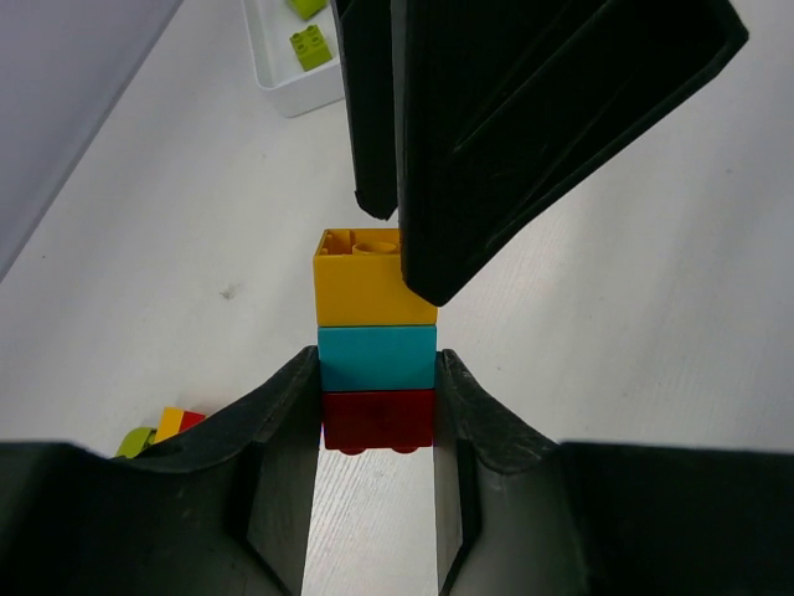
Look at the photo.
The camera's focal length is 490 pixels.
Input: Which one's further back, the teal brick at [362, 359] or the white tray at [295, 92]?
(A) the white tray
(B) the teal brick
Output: A
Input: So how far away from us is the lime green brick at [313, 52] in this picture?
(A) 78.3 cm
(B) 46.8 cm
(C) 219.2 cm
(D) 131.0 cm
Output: B
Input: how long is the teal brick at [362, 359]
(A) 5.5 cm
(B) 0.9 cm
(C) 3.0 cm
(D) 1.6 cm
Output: C
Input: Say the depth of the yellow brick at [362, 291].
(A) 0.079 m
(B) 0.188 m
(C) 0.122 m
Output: C
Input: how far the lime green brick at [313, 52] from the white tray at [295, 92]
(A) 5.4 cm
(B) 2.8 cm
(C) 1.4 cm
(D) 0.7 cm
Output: A
